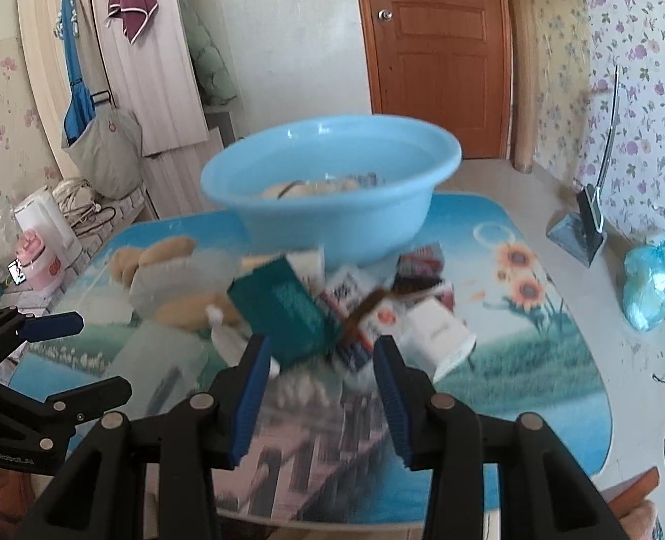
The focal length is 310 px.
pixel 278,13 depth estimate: 111 centimetres
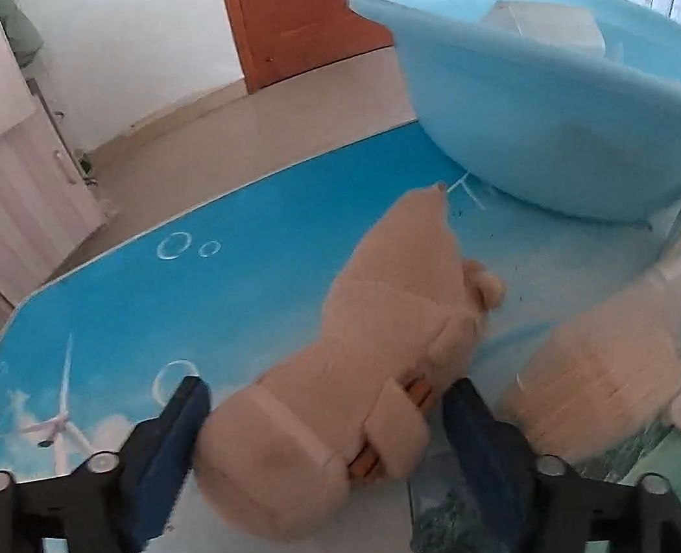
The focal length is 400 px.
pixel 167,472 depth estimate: 8 centimetres
